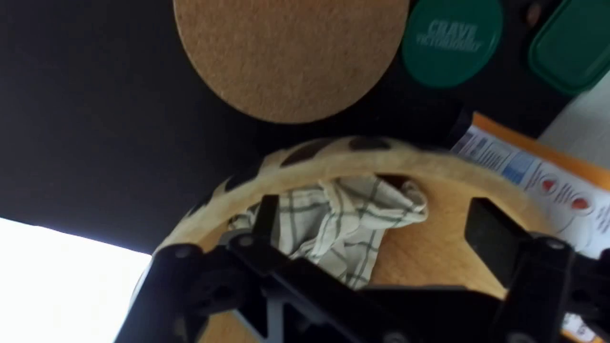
In this photo, of the surface at (83, 191) and the surface at (6, 291), the one closer to the camera is the surface at (83, 191).
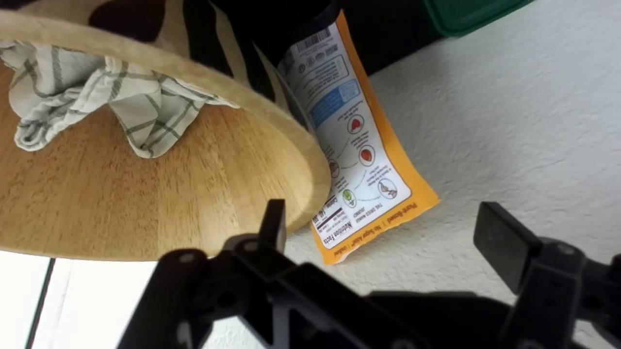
In this photo, of the surface at (262, 193) and the surface at (276, 94), the one closer to the camera is the surface at (276, 94).
